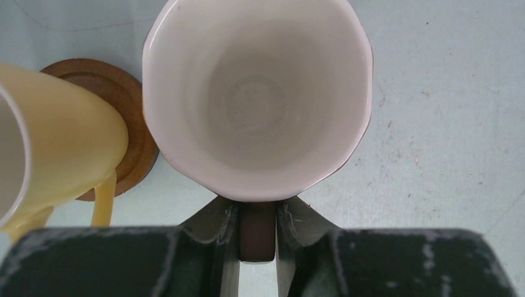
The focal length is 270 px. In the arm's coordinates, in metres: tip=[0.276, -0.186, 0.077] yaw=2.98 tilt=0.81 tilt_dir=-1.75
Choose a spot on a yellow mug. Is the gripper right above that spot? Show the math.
Yellow mug: at (64, 130)
Going straight down, the gripper lands at: (260, 180)
Offset right in the image ~ -0.092 m
Offset up in the image ~ 0.029 m
Image right, in the arm's axes = (cos(yaw), sin(yaw)) = (cos(2.98), sin(2.98)) = (-0.987, 0.161)
Image up, in the arm's axes = (-sin(yaw), cos(yaw)) = (-0.161, -0.987)
Move = offset right * image right + offset up * image up = -0.092 * (-0.987, 0.161) + 0.029 * (-0.161, -0.987) = (0.086, -0.043) m
Target = tip + move = (0.276, -0.186) + (0.086, -0.043) = (0.362, -0.229) m
Length of the move = sqrt(0.086**2 + (-0.043)**2) = 0.096 m
Lined up (within 0.02 m)? 0.096 >= 0.02, so no
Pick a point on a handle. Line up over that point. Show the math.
Handle: at (104, 190)
Going straight down, the gripper lands at: (260, 180)
Offset right in the image ~ -0.105 m
Offset up in the image ~ -0.012 m
Image right, in the arm's axes = (cos(yaw), sin(yaw)) = (cos(2.98), sin(2.98)) = (-0.987, 0.161)
Image up, in the arm's axes = (-sin(yaw), cos(yaw)) = (-0.161, -0.987)
Move = offset right * image right + offset up * image up = -0.105 * (-0.987, 0.161) + (-0.012) * (-0.161, -0.987) = (0.106, -0.005) m
Target = tip + move = (0.276, -0.186) + (0.106, -0.005) = (0.382, -0.191) m
Length of the move = sqrt(0.106**2 + (-0.005)**2) = 0.106 m
Already lined up (within 0.02 m)? 0.106 >= 0.02, so no
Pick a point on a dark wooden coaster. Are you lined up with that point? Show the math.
Dark wooden coaster: at (101, 77)
Going straight down, the gripper lands at: (260, 180)
Offset right in the image ~ -0.121 m
Offset up in the image ~ 0.068 m
Image right, in the arm's axes = (cos(yaw), sin(yaw)) = (cos(2.98), sin(2.98)) = (-0.987, 0.161)
Image up, in the arm's axes = (-sin(yaw), cos(yaw)) = (-0.161, -0.987)
Move = offset right * image right + offset up * image up = -0.121 * (-0.987, 0.161) + 0.068 * (-0.161, -0.987) = (0.108, -0.087) m
Target = tip + move = (0.276, -0.186) + (0.108, -0.087) = (0.384, -0.273) m
Length of the move = sqrt(0.108**2 + (-0.087)**2) = 0.139 m
Lined up (within 0.02 m)? 0.139 >= 0.02, so no
